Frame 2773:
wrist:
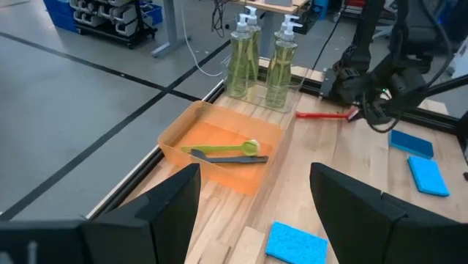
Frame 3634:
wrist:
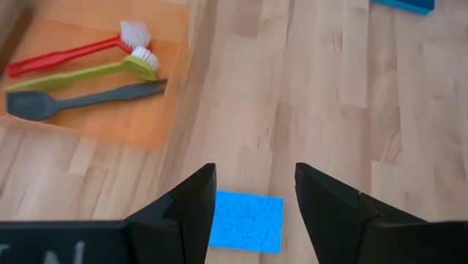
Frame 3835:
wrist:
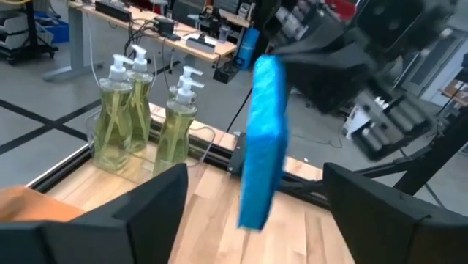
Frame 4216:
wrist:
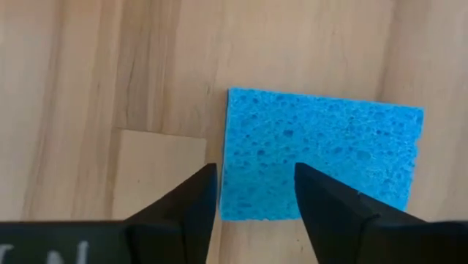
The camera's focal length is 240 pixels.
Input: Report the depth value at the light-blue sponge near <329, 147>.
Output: Roughly 12 cm.
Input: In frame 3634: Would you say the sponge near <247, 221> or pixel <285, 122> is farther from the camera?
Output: That's pixel <285, 122>.
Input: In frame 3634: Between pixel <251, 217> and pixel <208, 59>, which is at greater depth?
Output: Probably pixel <208, 59>.
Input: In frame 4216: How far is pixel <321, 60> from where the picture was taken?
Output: The camera is 13 cm from pixel <321, 60>.
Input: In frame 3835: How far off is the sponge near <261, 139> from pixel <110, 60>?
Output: Looks like 331 cm.
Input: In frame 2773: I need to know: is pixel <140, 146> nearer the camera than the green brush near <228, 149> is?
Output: No
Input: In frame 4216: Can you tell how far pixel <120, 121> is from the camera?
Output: Its depth is about 11 cm.
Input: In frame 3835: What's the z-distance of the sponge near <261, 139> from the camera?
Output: Estimated at 10 cm.
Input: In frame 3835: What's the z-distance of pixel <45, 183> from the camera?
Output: It's 44 cm away.
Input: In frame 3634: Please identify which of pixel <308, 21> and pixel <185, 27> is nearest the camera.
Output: Pixel <185, 27> is closer to the camera.
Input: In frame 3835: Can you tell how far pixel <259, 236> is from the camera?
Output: About 51 cm.
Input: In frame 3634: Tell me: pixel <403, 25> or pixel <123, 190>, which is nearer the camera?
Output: That's pixel <123, 190>.
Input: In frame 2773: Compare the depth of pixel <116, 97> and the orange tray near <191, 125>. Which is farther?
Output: Pixel <116, 97> is the farther one.
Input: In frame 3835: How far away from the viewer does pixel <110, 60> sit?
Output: Pixel <110, 60> sits about 288 cm away.
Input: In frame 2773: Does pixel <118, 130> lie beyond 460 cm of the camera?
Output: No
